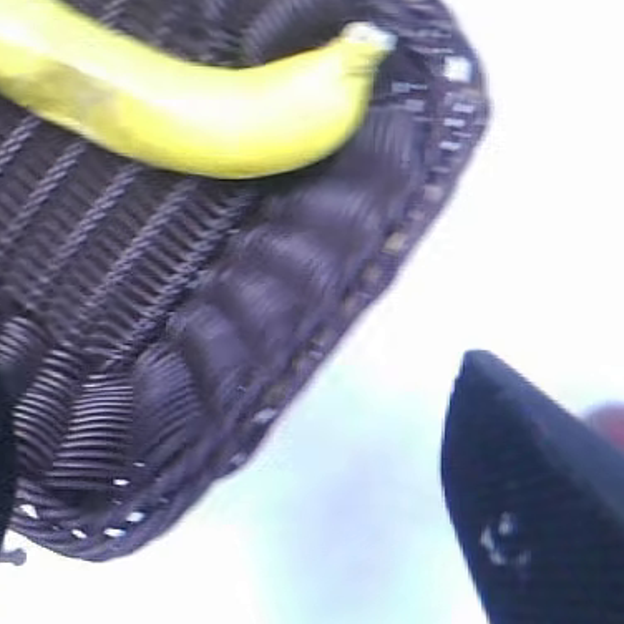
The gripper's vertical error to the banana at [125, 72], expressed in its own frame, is 2.0 cm up.
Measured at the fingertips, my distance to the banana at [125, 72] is 16.0 cm.
